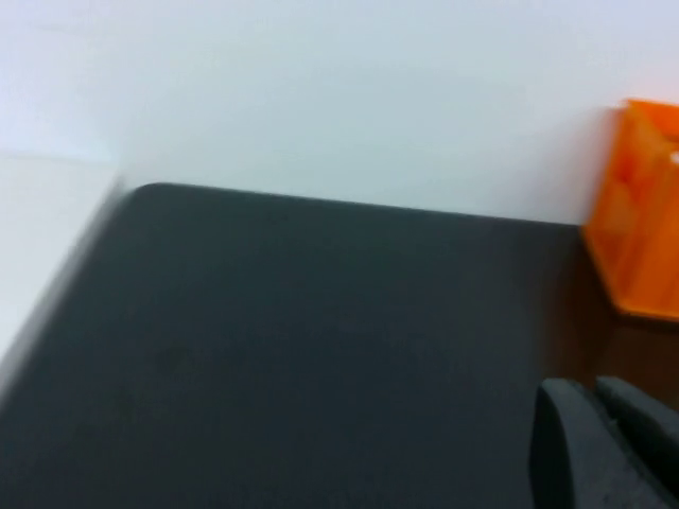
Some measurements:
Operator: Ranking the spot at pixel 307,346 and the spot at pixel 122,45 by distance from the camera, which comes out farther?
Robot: the spot at pixel 122,45
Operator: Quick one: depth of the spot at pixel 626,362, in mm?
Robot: 436 mm
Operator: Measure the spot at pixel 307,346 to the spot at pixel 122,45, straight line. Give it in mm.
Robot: 288 mm
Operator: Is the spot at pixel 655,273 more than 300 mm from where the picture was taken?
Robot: yes
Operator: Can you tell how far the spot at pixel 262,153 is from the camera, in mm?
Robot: 561 mm
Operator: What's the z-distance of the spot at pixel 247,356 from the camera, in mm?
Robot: 407 mm
